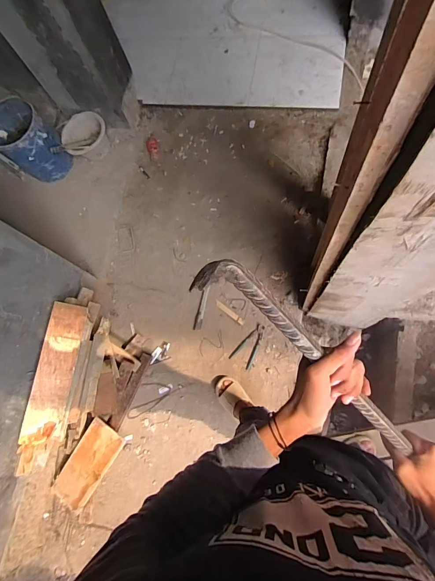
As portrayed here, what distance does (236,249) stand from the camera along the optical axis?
1843 mm

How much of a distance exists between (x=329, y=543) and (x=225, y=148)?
2.07 m

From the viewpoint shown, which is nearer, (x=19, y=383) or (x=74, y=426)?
(x=19, y=383)

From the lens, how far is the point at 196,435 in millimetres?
1627

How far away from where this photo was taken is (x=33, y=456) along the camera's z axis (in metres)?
1.35

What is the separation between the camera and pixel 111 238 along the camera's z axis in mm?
1934

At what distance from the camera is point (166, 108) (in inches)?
85.58

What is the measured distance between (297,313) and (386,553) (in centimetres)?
147.9

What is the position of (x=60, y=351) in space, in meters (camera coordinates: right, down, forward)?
(-0.642, 0.250, 1.393)

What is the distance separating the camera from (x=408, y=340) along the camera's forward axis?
2034mm

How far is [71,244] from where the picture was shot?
1872mm

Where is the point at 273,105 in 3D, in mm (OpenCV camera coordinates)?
(338, -1115, 2044)

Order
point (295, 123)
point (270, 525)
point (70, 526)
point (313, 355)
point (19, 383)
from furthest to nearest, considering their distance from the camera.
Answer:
point (295, 123)
point (70, 526)
point (19, 383)
point (313, 355)
point (270, 525)

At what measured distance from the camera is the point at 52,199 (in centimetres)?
195.9

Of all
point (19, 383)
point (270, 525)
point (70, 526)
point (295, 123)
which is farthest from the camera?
point (295, 123)

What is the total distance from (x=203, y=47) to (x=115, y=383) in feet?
7.17

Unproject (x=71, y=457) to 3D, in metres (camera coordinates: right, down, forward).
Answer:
(-0.661, 0.754, 1.532)

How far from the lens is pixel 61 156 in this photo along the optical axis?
1.98m

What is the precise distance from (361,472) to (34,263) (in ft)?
4.33

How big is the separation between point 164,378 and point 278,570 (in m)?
1.35

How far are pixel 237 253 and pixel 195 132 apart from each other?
2.853 ft

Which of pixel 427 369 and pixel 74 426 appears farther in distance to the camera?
pixel 427 369

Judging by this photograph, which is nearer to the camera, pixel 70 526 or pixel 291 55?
pixel 70 526
